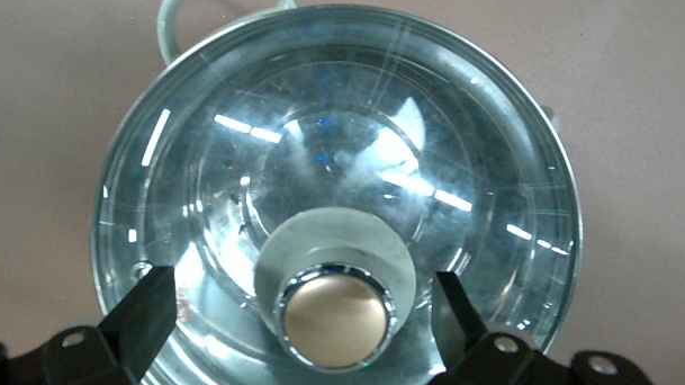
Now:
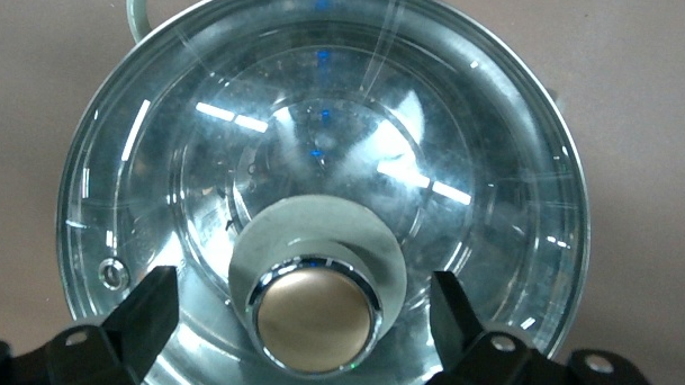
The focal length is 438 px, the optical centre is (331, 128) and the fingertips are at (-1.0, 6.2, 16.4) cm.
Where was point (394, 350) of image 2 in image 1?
[402, 348]
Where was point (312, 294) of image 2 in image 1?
[334, 297]
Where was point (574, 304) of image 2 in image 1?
[566, 307]
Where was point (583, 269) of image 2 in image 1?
[575, 275]
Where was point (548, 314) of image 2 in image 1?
[542, 316]
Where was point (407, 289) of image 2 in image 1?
[416, 293]
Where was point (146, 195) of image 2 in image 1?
[168, 200]
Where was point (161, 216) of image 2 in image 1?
[180, 220]
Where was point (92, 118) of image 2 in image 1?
[126, 133]
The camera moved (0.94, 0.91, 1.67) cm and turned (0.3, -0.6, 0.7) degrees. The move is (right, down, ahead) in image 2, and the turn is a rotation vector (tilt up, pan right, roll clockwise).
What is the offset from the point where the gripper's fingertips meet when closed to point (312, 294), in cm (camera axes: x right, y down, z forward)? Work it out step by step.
Match in image 1: (334, 297)
Lens distortion: small
Without the rotation = (334, 297) rotated by (-0.3, 0.6, -0.7) degrees = (341, 300)
Disparity in x = 341 - 312 = 29 px
Pixels from centre = 341 - 331 = 10 px
Depth = (focal length · move right - pixels from centre · move ahead) / disparity = (438 · 0.94 - 10 · 1.67) / 29 = (411.72 - 16.7) / 29 = 395.02 / 29 = 13.6 cm
Right of the camera = (x - centre x) · depth / focal length = (312 - 331) · 13.6 / 438 = -0.6 cm
Down from the camera = (y - centre y) · depth / focal length = (294 - 128) · 13.6 / 438 = 5.2 cm
From the fingertips = (right, down, depth) - fingertips = (-0.6, 5.2, 13.6) - (-1.0, 6.2, 16.4) = (0.4, -1.0, -2.8) cm
Between the fingers? maybe
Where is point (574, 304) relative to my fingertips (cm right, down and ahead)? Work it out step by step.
Match in image 1: (566, 307)
Lens distortion: small
Without the rotation = (566, 307) rotated by (-0.3, 0.6, -0.7) degrees = (575, 308)
Disparity in y = 308 - 304 = 4 px, too small to triangulate
Depth by eye ≈ 19.3 cm
Right of the camera = (x - centre x) · depth / focal length = (574 - 331) · 19.3 / 438 = 10.7 cm
Down from the camera = (y - centre y) · depth / focal length = (304 - 128) · 19.3 / 438 = 7.8 cm
From the fingertips = (right, down, depth) - fingertips = (10.7, 7.8, 19.3) - (-1.0, 6.2, 16.4) = (11.7, 1.6, 2.9) cm
Between the fingers? no
